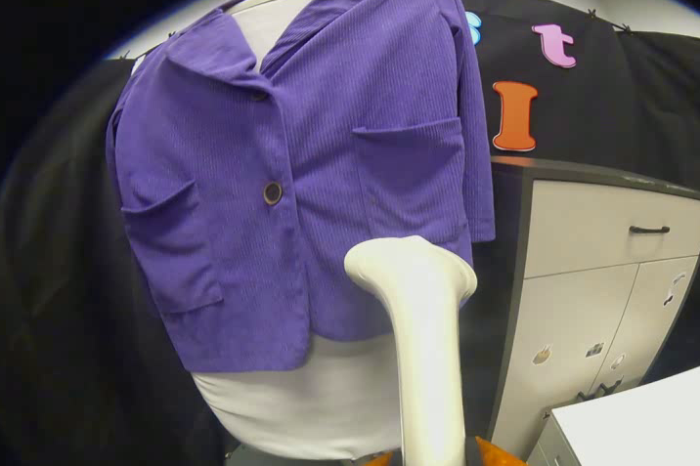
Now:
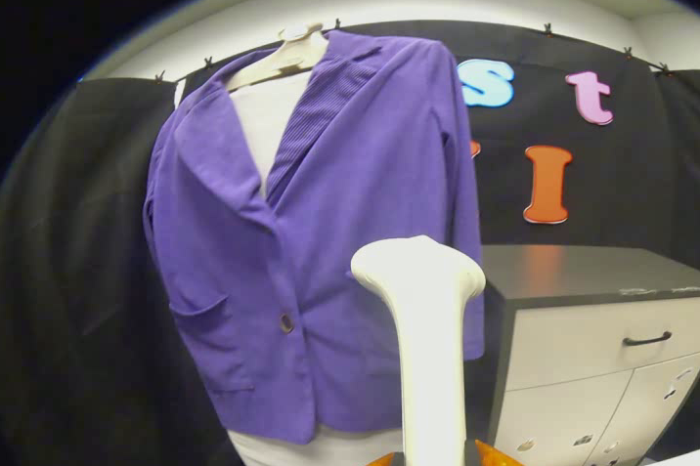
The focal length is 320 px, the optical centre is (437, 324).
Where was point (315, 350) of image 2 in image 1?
[308, 225]
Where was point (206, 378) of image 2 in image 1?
[161, 297]
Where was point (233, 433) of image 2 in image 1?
[200, 377]
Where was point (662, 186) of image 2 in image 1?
[625, 121]
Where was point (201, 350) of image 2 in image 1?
[156, 259]
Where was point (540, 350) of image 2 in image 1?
[556, 229]
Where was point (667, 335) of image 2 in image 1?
[665, 229]
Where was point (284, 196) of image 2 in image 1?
[283, 67]
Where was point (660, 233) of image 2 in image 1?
[625, 164]
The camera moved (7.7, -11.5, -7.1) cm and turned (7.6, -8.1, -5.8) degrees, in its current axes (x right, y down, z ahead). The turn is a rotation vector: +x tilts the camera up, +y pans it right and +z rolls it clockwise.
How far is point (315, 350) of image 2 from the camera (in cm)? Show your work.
Same point in image 1: (308, 225)
Lens distortion: too large to triangulate
Depth by eye ≈ 37.0 cm
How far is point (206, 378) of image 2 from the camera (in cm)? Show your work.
Same point in image 1: (161, 297)
Lens distortion: too large to triangulate
Depth by eye ≈ 38.5 cm
